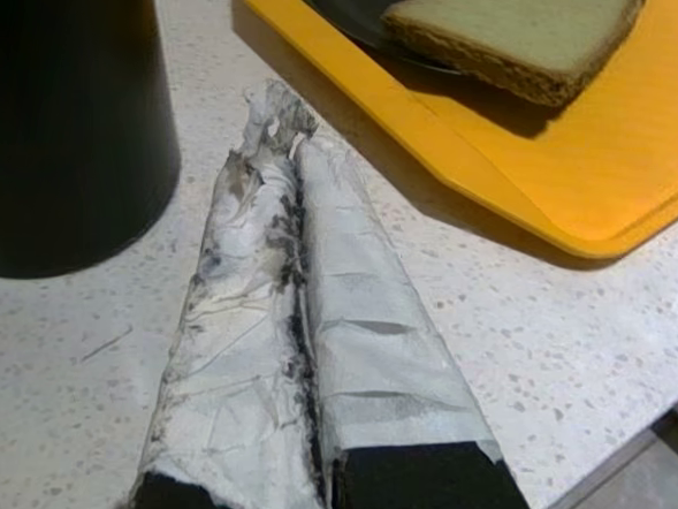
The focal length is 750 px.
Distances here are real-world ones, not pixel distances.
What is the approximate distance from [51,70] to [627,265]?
26.9 cm

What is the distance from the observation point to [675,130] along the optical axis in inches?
16.54

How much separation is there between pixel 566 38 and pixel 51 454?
31.6cm

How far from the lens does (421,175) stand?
1.262 feet

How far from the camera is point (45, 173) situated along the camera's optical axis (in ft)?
0.927

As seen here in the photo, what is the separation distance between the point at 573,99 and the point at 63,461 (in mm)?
319

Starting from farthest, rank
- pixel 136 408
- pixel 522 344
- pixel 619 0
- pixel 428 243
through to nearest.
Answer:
pixel 619 0
pixel 428 243
pixel 522 344
pixel 136 408

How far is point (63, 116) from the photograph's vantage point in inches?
10.55

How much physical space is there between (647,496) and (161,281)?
3.457 ft

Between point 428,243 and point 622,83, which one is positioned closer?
point 428,243

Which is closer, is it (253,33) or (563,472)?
(563,472)

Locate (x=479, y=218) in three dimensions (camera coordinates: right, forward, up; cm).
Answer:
(6.5, 37.2, 1.8)

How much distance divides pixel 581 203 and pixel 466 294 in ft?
0.268

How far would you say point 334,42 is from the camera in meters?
0.396

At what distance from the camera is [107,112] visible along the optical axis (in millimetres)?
283

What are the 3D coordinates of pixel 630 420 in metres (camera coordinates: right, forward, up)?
(0.112, 0.321, -0.065)

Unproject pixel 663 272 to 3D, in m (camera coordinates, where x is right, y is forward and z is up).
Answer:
(0.144, 0.367, -0.007)

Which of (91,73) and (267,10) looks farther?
(267,10)

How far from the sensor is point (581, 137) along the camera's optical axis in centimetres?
41.0

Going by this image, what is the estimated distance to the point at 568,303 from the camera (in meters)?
0.350

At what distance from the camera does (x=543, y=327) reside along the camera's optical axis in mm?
342

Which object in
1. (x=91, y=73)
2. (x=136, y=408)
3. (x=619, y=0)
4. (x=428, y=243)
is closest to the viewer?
(x=91, y=73)

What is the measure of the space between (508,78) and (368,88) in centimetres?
7.0
